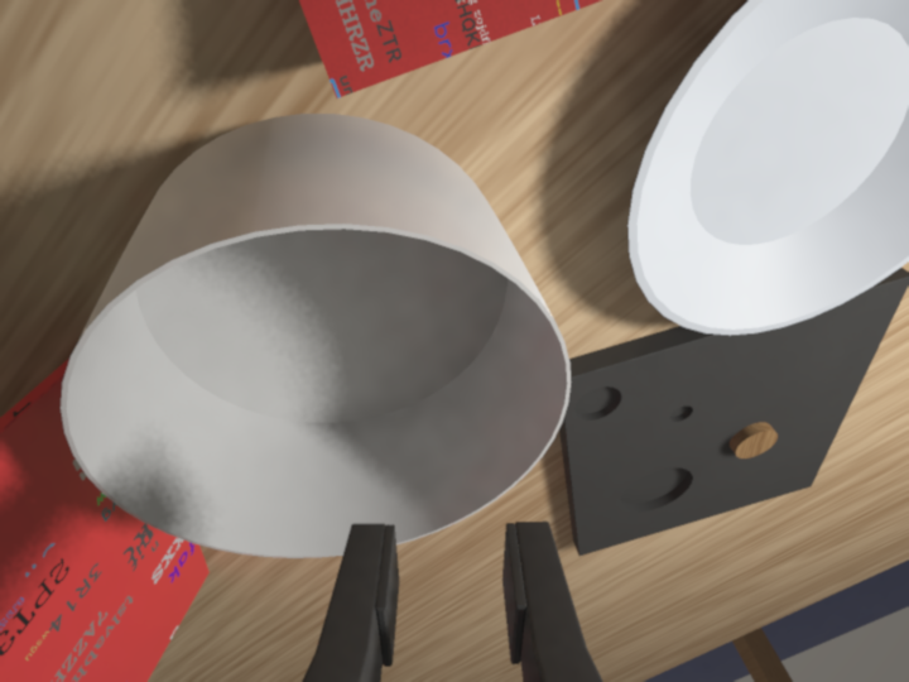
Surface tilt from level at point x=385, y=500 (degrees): 90
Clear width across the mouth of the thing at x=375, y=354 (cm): 12.7
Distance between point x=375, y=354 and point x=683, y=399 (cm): 15.5
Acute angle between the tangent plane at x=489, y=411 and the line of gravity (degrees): 1
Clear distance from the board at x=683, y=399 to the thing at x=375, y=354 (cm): 4.0
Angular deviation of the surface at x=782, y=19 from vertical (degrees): 56
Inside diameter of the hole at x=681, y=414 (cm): 1.2
